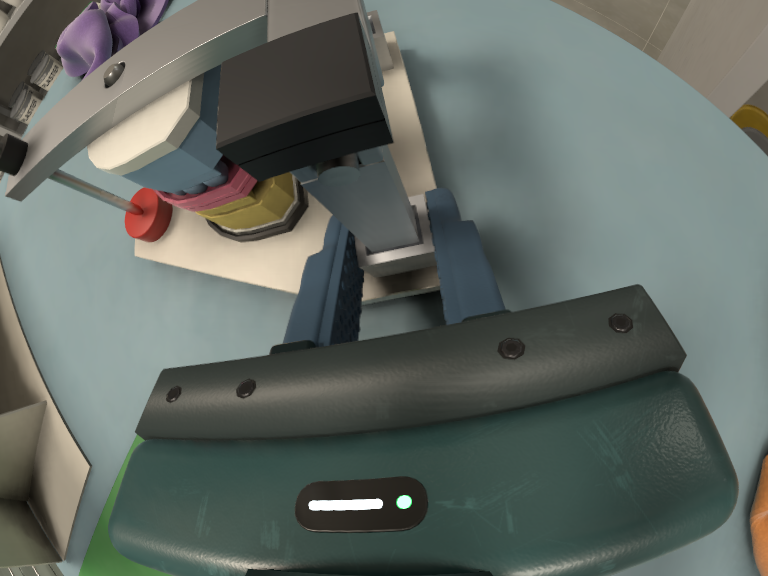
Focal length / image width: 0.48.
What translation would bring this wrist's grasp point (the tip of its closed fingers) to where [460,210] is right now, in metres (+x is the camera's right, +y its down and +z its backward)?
(0.033, -0.010, -0.024)

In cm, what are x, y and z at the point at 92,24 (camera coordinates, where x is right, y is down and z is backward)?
(-27.1, -24.5, -20.2)

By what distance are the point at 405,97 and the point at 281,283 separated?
0.111 metres

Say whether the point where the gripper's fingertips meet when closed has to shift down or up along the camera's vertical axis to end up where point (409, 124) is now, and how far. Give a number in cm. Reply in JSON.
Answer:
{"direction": "up", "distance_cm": 5.1}

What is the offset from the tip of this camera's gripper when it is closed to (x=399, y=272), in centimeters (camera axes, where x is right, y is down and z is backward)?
(0.2, 2.1, -0.7)

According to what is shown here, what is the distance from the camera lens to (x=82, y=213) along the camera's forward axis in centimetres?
24.0

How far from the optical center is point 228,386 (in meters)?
0.069

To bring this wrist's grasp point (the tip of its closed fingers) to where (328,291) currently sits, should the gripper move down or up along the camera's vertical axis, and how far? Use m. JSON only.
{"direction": "down", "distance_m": 0.029}

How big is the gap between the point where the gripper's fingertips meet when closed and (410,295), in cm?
3.8

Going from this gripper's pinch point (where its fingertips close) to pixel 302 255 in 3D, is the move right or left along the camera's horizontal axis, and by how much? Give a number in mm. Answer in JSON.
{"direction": "left", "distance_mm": 42}

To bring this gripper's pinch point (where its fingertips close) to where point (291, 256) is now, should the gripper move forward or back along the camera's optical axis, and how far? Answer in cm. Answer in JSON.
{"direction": "forward", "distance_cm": 2.0}

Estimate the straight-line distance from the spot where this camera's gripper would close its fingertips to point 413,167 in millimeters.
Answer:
32

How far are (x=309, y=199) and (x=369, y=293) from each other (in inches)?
2.17

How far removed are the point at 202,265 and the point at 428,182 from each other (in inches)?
4.88

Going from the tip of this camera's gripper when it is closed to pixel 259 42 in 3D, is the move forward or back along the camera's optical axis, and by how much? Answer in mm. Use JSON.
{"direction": "back", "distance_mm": 69}

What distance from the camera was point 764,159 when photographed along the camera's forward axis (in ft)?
0.446

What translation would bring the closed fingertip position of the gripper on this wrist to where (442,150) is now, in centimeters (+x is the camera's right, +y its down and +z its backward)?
(2.6, -4.3, -3.0)

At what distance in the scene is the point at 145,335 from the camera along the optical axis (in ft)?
0.676

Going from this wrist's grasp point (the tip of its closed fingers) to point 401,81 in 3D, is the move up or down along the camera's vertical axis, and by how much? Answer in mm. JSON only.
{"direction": "up", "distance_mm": 79}

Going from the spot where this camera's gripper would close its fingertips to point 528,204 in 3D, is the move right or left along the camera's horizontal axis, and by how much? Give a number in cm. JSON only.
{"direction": "right", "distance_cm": 6.6}
